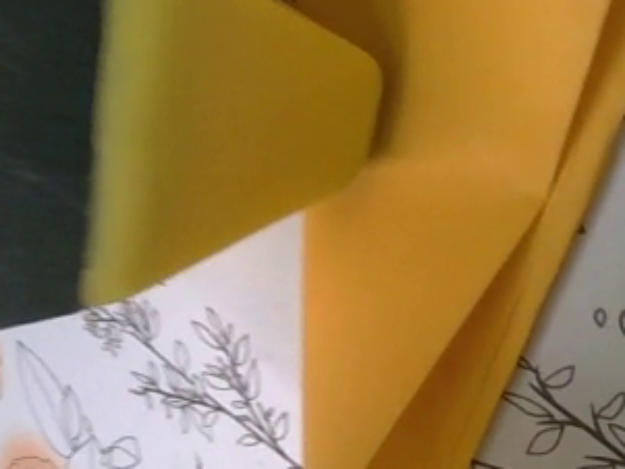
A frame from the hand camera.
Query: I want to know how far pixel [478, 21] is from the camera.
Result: About 9.0 centimetres from the camera.
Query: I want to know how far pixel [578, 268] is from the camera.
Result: About 9.1 centimetres from the camera.
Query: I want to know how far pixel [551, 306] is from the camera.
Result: About 9.3 centimetres from the camera.
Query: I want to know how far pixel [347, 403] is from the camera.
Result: About 10.7 centimetres from the camera.
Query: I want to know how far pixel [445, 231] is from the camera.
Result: About 9.7 centimetres from the camera.
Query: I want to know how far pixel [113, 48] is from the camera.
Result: About 6.8 centimetres from the camera.
